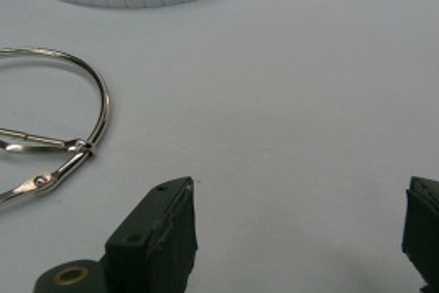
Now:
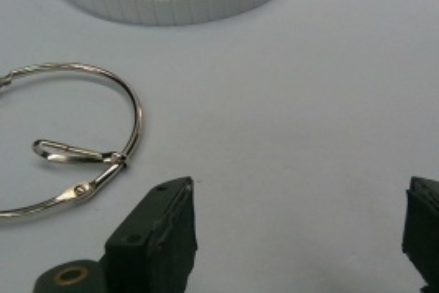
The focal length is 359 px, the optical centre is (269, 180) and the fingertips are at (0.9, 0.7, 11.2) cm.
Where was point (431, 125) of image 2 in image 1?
[424, 115]
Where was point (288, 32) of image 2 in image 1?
[267, 14]
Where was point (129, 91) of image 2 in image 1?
[96, 76]
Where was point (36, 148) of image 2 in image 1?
out of view
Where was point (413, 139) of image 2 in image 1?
[406, 129]
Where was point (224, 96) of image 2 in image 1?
[198, 80]
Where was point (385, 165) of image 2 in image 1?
[378, 157]
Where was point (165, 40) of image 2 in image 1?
[134, 23]
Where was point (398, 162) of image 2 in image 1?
[391, 153]
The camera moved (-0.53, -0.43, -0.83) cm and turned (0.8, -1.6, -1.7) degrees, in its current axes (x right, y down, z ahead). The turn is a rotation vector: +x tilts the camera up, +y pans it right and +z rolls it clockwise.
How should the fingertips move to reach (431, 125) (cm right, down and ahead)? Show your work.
Same point in image 1: (424, 115)
Lens distortion: too large to triangulate
Depth by eye ≈ 17.3 cm
Right of the camera = (x - centre x) * depth / focal length = (431 - 269) * 17.3 / 359 = 7.8 cm
Down from the camera = (y - centre y) * depth / focal length = (125 - 180) * 17.3 / 359 = -2.7 cm
From the fingertips = (right, down, depth) - fingertips = (7.8, -2.7, 17.3) - (0.9, 0.7, 11.2) = (6.9, -3.4, 6.1) cm
Between the fingers? no
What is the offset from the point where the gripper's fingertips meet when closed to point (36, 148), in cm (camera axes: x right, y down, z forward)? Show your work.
Same point in image 1: out of view, so can't triangulate
Depth by eye ≈ 14.7 cm
Right of the camera = (x - centre x) * depth / focal length = (36 - 269) * 14.7 / 359 = -9.5 cm
Down from the camera = (y - centre y) * depth / focal length = (148 - 180) * 14.7 / 359 = -1.3 cm
From the fingertips = (right, down, depth) - fingertips = (-9.5, -1.3, 14.7) - (0.9, 0.7, 11.2) = (-10.4, -2.0, 3.5) cm
Between the fingers? no
